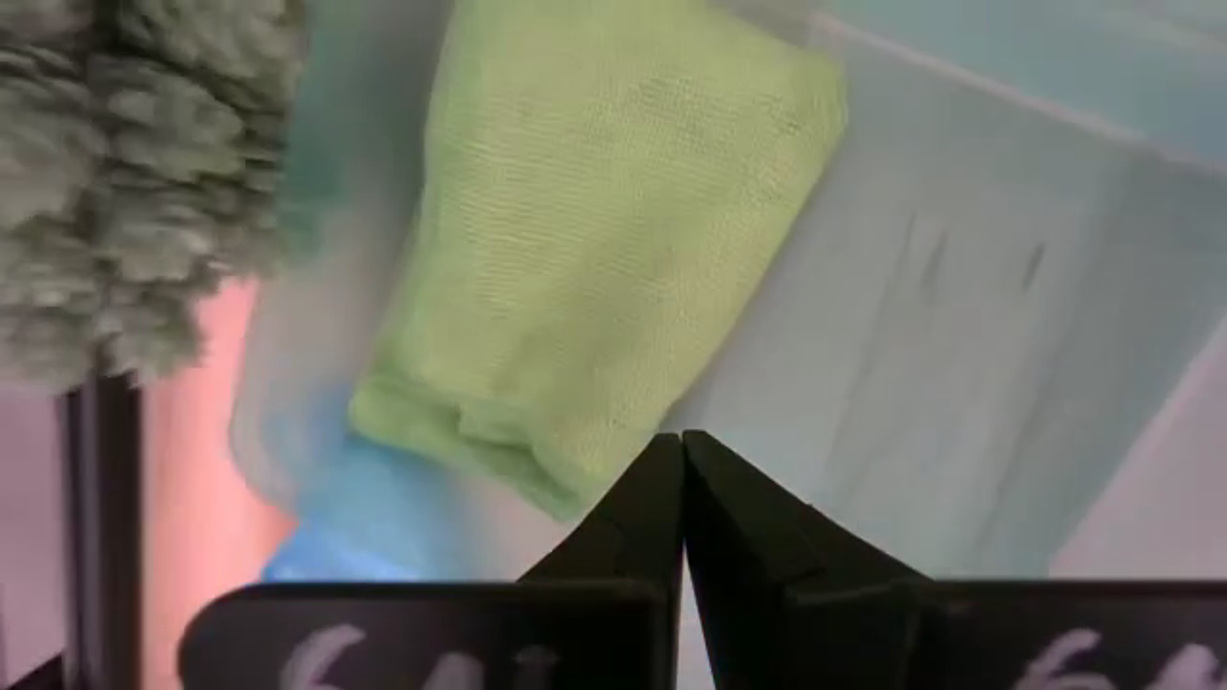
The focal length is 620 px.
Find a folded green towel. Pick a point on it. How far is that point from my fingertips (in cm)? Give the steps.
Where the fingertips would meet: pixel (676, 460), depth ≈ 11.0 cm
Folded green towel: pixel (597, 229), depth ≈ 16.3 cm
Ahead = object depth - fingertip depth = 16.3 - 11.0 = 5.3 cm
Right of the fingertips ≈ -1.6 cm
Down from the fingertips ≈ -5.1 cm
Total distance = sqrt(ahead^2 + right^2 + down^2) = sqrt(5.3^2 + (-1.6)^2 + (-5.1)^2) = 7.5 cm
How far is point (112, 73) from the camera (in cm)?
10.9
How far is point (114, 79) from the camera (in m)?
0.110
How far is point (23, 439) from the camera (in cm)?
24.8
